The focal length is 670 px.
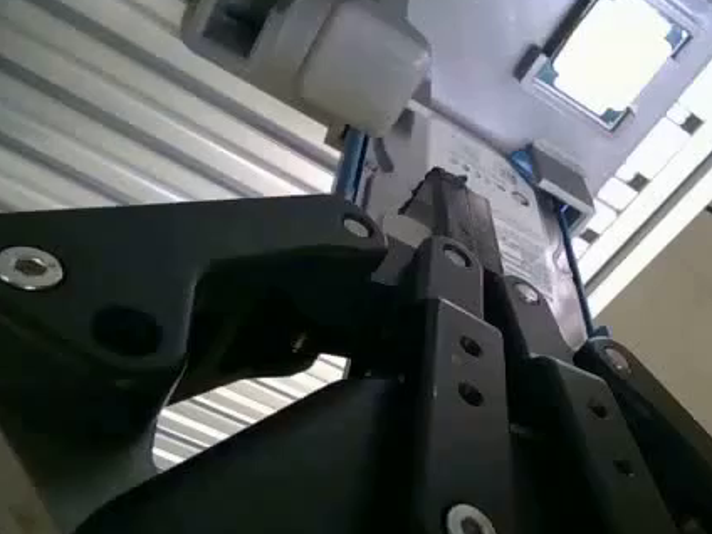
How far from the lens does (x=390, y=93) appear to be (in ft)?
0.58

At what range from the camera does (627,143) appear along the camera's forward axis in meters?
0.32

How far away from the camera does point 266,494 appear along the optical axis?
70 mm

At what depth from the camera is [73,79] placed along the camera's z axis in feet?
1.12

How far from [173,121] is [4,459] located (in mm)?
298

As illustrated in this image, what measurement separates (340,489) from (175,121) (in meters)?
0.31

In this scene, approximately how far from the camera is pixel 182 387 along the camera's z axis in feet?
0.32

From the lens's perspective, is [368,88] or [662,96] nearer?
[368,88]

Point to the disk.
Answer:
[504, 227]

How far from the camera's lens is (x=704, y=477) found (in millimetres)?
95

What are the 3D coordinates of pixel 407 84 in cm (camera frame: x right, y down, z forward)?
(1.4, -4.9, 17.7)

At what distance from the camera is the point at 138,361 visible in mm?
72

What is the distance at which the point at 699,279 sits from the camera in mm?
1331

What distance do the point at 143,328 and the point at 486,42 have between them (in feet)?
0.85

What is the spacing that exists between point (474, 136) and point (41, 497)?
0.917 feet

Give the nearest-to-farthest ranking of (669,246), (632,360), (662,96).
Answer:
(632,360)
(662,96)
(669,246)

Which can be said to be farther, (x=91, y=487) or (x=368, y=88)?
(x=368, y=88)

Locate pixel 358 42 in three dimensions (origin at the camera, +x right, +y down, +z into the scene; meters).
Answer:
(0.001, -0.058, 0.171)
